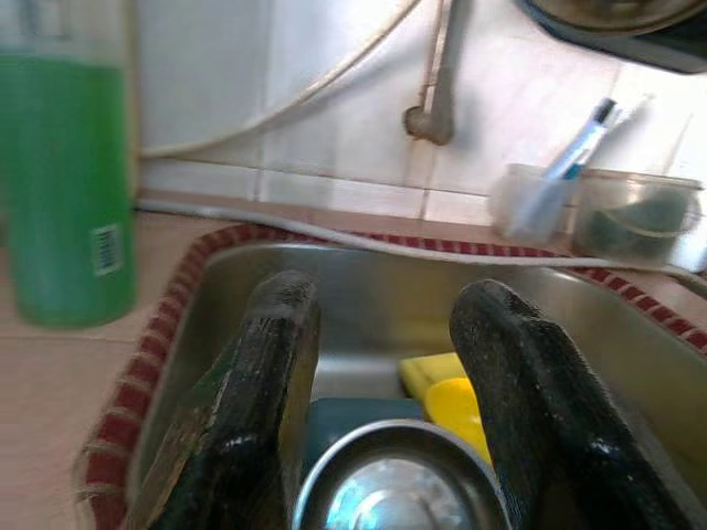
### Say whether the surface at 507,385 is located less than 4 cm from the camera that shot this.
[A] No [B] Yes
A

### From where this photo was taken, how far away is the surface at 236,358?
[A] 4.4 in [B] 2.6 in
B

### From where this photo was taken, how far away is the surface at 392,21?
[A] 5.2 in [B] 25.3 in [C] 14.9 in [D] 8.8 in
C

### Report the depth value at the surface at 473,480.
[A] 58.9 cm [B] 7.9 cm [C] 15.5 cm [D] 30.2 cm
D

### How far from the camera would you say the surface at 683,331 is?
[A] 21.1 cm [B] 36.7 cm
B

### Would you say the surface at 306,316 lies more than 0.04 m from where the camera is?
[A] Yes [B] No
A

